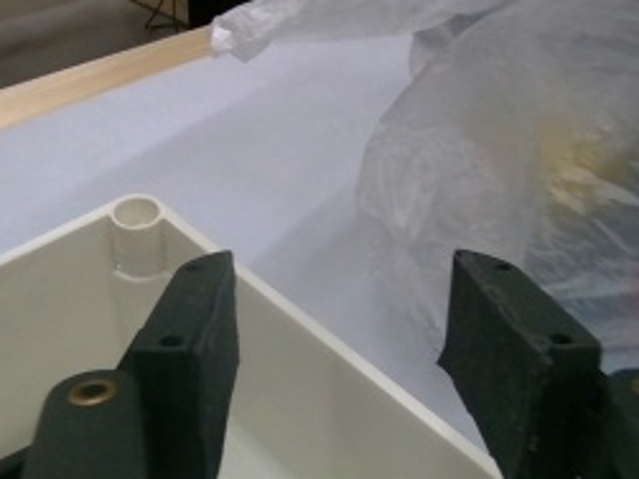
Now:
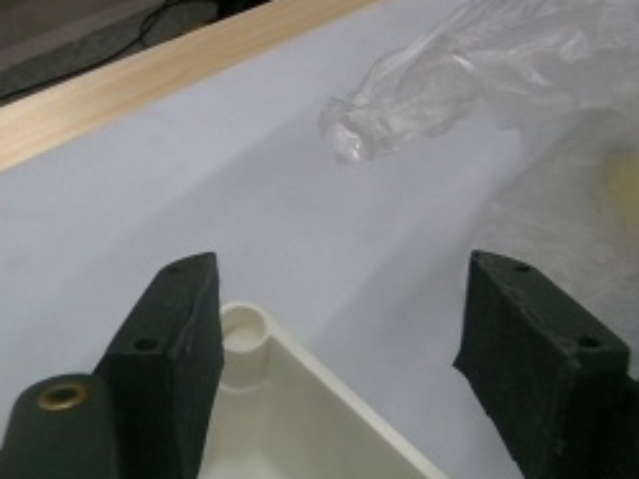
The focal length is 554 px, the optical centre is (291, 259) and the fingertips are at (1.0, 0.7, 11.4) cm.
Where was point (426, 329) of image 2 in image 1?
[344, 268]
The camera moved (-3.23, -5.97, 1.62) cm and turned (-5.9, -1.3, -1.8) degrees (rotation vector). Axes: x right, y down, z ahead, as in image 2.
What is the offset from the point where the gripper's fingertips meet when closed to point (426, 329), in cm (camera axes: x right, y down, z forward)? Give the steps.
Match in image 1: (344, 268)
Lens distortion: small
Corrected for the turn = (344, 268) rotated by (5.9, 1.3, 1.8) degrees = (358, 213)
Parallax in y = 213 - 329 = -116 px
Pixels from centre = 213 - 259 = -46 px
Depth = (focal length · move down - pixels from centre · move ahead) / parallax = (554 · (-5.97) - (-46) · 1.62) / (-116) = (-3307.38 - (-74.52)) / (-116) = -3232.86 / (-116) = 27.9 cm
Right of the camera = (x - centre x) · depth / focal length = (426 - 291) · 27.9 / 554 = 6.8 cm
Down from the camera = (y - centre y) · depth / focal length = (329 - 259) · 27.9 / 554 = 3.5 cm
Offset = (right, down, depth) - fingertips = (6.8, 3.5, 27.9) - (1.0, 0.7, 11.4) = (5.8, 2.8, 16.5) cm
Is that point where the fingertips would close? no
